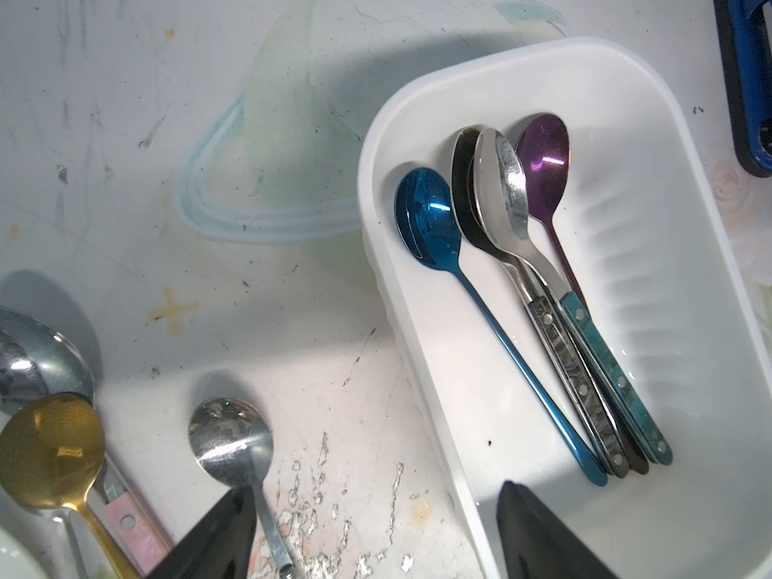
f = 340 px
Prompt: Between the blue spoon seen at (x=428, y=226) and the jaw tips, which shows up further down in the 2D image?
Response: the jaw tips

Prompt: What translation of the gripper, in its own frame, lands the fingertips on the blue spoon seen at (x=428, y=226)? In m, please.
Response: 0.026 metres to the right, 0.037 metres up, 0.111 metres forward

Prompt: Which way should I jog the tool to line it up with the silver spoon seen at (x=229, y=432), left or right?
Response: left

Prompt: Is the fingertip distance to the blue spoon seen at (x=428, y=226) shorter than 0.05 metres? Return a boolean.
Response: false

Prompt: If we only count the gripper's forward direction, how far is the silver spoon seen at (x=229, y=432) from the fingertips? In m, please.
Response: 0.049 metres

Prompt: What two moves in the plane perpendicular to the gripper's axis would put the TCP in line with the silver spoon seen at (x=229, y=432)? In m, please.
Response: 0.069 metres to the left, 0.036 metres down

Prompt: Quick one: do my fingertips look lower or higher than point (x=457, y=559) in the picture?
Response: higher

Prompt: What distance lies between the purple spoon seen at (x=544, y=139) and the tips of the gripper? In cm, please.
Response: 18.6 centimetres

